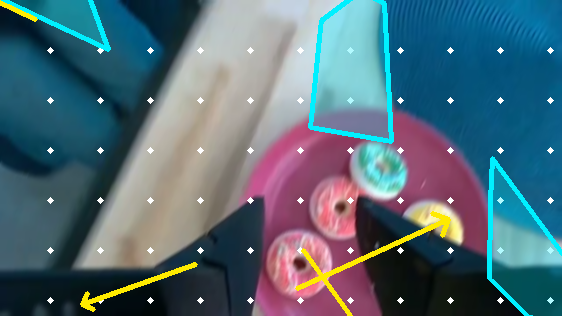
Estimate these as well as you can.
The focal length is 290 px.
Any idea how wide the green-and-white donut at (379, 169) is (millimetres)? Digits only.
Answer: 47
